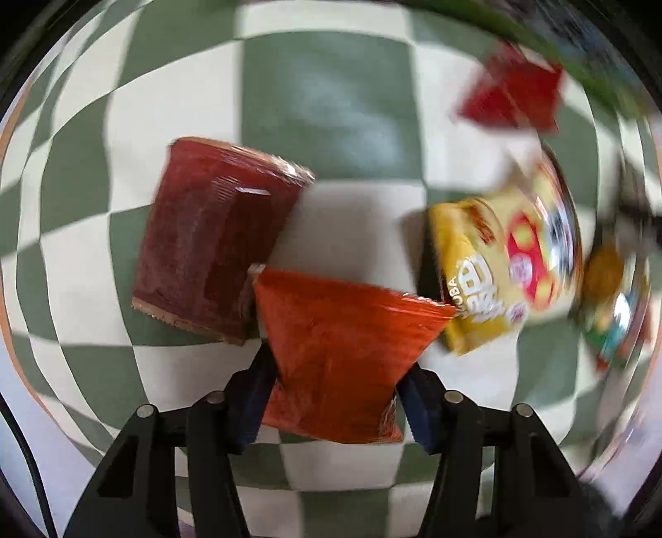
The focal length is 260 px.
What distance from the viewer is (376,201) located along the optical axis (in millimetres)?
104

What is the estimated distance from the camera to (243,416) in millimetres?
68

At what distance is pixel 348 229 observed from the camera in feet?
0.35

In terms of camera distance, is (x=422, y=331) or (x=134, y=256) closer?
(x=422, y=331)

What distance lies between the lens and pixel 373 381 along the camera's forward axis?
86 mm

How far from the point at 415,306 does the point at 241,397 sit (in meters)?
0.07

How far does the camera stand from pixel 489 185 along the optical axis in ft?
0.33

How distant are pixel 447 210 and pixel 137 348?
178 mm

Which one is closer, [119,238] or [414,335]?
[414,335]

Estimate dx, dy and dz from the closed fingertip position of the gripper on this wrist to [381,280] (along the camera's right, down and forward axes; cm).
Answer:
(2.2, -3.4, -1.9)

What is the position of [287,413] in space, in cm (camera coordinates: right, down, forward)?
(-2.0, 5.9, 10.1)

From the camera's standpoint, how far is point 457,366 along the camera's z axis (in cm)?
12.3

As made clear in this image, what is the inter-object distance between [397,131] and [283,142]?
50mm

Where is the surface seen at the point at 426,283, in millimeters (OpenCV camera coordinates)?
(43, 2, 112)

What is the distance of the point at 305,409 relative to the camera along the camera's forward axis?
9.7 cm

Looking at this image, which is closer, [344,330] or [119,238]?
[344,330]

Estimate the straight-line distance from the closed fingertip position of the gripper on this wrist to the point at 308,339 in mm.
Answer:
50

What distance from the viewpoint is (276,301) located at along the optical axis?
0.266ft

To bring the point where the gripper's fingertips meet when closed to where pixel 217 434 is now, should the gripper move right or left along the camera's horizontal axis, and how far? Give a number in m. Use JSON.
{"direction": "left", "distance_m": 0.033}

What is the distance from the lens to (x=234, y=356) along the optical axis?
0.12 m

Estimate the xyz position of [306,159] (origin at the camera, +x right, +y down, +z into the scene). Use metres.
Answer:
(-0.011, -0.050, 0.098)

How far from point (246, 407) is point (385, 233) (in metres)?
0.09

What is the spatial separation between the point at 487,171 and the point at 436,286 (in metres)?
0.06

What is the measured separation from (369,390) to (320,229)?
0.224ft

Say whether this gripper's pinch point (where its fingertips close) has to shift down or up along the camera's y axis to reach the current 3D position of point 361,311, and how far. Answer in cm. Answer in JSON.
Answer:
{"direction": "up", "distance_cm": 2.5}
